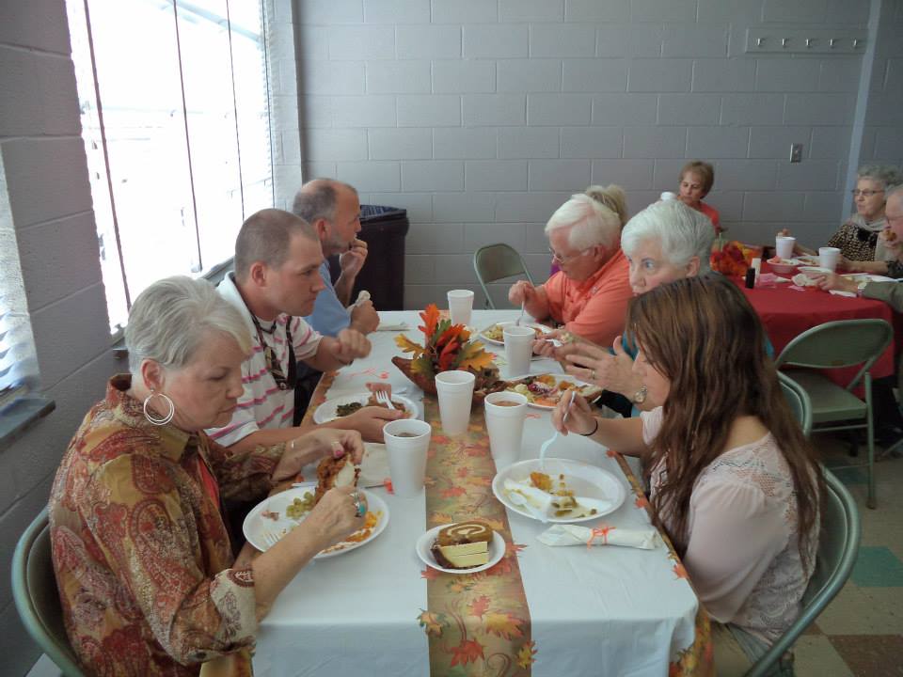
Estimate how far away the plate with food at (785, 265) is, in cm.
385.5
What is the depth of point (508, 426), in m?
1.608
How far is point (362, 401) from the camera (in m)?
1.974
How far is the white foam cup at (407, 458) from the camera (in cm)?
144.4
